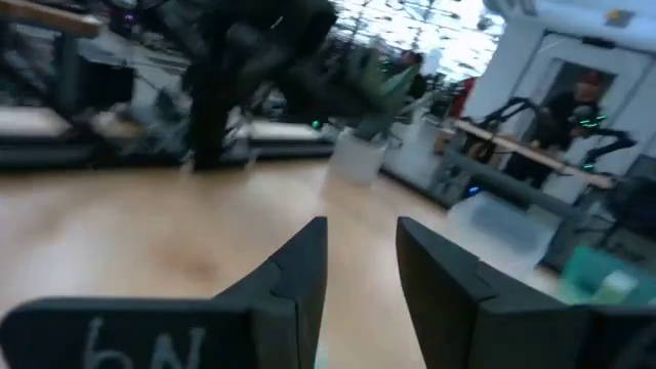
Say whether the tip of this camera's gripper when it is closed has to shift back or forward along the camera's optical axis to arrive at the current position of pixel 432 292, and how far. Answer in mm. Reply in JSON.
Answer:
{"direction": "back", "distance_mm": 30}

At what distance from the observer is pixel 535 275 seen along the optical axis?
536mm

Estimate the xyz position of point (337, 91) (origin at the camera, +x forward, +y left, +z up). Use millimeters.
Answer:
(352, -9, 100)

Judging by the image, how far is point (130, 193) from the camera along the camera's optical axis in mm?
391

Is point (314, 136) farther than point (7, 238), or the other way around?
point (314, 136)

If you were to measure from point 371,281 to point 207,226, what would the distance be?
0.20 metres

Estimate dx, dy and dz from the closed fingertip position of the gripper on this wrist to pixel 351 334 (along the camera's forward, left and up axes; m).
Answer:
(0.187, -0.009, -0.116)

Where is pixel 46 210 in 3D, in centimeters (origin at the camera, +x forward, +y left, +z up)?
(31.7, 27.4, -2.5)

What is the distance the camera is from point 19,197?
0.32 meters

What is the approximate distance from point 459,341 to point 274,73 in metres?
0.31

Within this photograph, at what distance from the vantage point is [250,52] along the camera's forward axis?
0.36m

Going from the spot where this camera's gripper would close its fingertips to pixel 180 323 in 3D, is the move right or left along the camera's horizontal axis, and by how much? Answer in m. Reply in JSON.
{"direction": "left", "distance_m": 0.026}

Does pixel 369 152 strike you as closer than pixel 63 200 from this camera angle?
No

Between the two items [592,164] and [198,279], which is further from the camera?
[592,164]

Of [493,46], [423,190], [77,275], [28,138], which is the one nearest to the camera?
[77,275]

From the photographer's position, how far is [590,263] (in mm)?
483

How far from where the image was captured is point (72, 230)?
30.4 centimetres

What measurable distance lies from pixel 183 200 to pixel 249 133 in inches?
11.16

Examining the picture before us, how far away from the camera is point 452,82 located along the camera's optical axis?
394.0 centimetres

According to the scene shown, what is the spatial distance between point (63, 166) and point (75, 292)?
0.684 feet

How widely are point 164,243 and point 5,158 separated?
19.5 cm

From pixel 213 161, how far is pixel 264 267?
471 mm

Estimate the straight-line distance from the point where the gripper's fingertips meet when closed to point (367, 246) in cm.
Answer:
35.9

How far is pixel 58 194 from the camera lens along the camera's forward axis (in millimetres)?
345

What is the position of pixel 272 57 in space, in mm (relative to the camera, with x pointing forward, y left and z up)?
(343, 59, 132)

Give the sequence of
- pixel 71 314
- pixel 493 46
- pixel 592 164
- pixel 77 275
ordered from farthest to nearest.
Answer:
1. pixel 493 46
2. pixel 592 164
3. pixel 77 275
4. pixel 71 314

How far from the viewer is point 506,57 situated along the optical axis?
4052 millimetres
